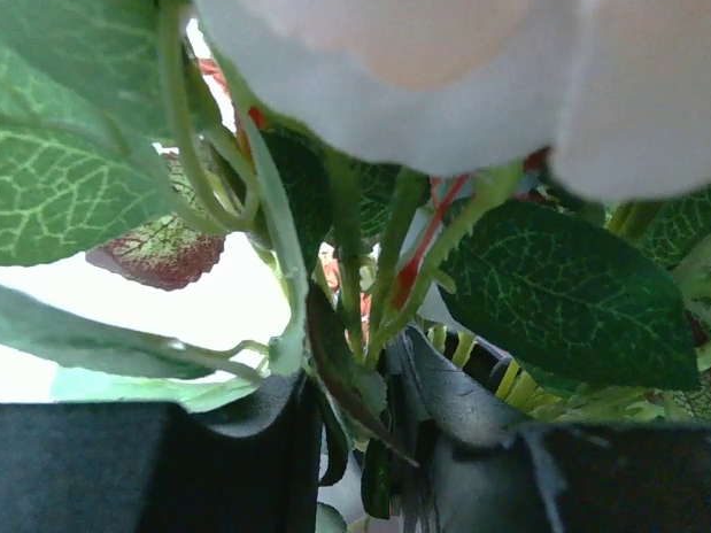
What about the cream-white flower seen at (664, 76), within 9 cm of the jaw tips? no
